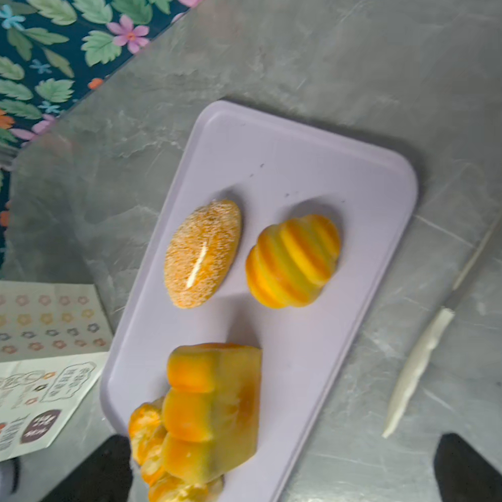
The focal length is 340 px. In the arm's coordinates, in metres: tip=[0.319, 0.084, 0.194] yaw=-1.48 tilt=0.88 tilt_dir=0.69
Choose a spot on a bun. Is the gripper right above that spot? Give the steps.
Bun: at (203, 247)
Spot straight below the gripper: (424, 381)
Offset right in the image ≈ -0.169 m
Offset up in the image ≈ 0.105 m
Image right, in the arm's axes = (cos(yaw), sin(yaw)) = (cos(-1.48), sin(-1.48)) = (0.091, -0.996)
Image up, in the arm's axes = (-sin(yaw), cos(yaw)) = (0.996, 0.091)
Move = offset right × image right + offset up × image up = -0.169 × (0.091, -0.996) + 0.105 × (0.996, 0.091) = (0.089, 0.178) m
New position = tip + move = (0.319, 0.084) + (0.089, 0.178) = (0.408, 0.262) m
Length of the move = √(0.089² + 0.178²) = 0.199 m
Lined up (within 0.02 m)? 0.199 ≥ 0.02, so no
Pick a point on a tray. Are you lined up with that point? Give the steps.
Tray: at (283, 167)
Spot straight below the gripper: (424, 381)
Offset right in the image ≈ -0.107 m
Offset up in the image ≈ 0.178 m
Image right, in the arm's axes = (cos(yaw), sin(yaw)) = (cos(-1.48), sin(-1.48)) = (0.091, -0.996)
Image up, in the arm's axes = (-sin(yaw), cos(yaw)) = (0.996, 0.091)
Move = offset right × image right + offset up × image up = -0.107 × (0.091, -0.996) + 0.178 × (0.996, 0.091) = (0.168, 0.123) m
New position = tip + move = (0.319, 0.084) + (0.168, 0.123) = (0.487, 0.207) m
Length of the move = √(0.168² + 0.123²) = 0.208 m
Lined up (within 0.02 m)? 0.208 ≥ 0.02, so no
